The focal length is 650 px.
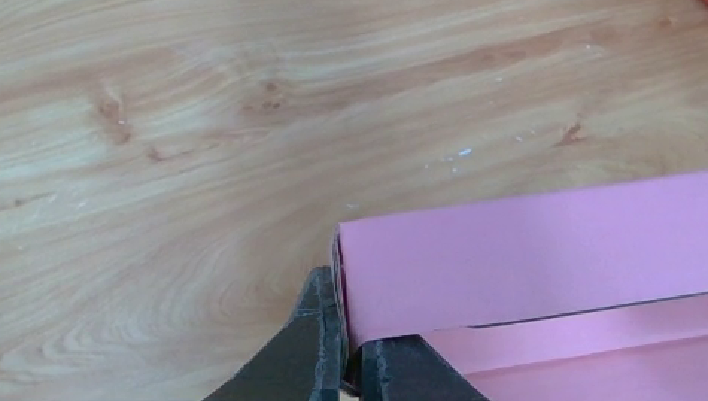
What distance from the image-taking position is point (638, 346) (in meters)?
0.18

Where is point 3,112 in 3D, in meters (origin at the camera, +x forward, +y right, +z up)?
(0.355, -0.193, 0.048)

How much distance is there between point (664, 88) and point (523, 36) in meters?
0.11

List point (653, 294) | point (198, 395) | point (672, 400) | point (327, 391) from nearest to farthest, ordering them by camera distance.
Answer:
point (327, 391), point (653, 294), point (672, 400), point (198, 395)

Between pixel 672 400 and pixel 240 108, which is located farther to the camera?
pixel 240 108

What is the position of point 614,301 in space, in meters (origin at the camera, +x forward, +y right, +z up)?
(0.102, 0.041, -0.016)

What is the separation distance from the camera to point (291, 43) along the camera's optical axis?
390 mm

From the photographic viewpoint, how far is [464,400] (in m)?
0.08

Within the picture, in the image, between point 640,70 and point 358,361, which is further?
point 640,70

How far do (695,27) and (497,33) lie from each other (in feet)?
0.49

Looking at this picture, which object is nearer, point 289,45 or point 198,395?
point 198,395

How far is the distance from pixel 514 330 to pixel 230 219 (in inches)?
8.97

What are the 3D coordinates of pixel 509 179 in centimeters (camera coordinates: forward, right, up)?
(40.8, 9.8, 1.3)

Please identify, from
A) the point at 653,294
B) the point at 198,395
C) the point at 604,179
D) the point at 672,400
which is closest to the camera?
the point at 653,294

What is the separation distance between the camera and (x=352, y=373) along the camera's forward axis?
0.288ft

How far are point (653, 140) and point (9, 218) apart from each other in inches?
15.76

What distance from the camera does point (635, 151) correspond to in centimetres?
42.7

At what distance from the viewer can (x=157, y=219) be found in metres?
0.36

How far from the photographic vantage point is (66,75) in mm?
364

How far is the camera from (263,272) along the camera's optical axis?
373 mm

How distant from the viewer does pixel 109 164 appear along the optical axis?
36.3 cm

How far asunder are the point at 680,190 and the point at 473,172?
296mm

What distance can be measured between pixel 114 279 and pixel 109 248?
0.058ft
